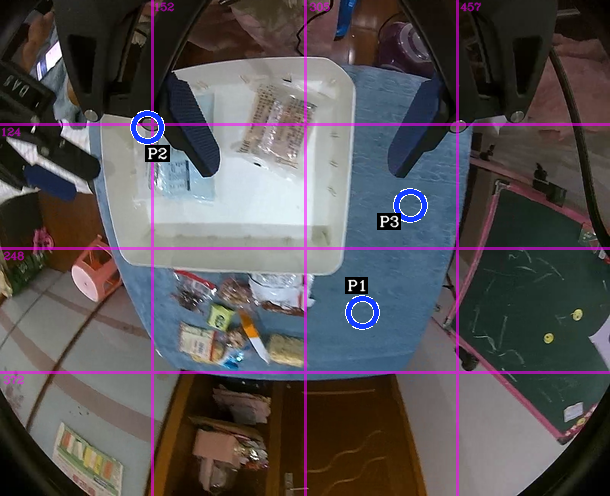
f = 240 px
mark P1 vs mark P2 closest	mark P2
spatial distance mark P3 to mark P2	0.346 meters
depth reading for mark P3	0.334 meters
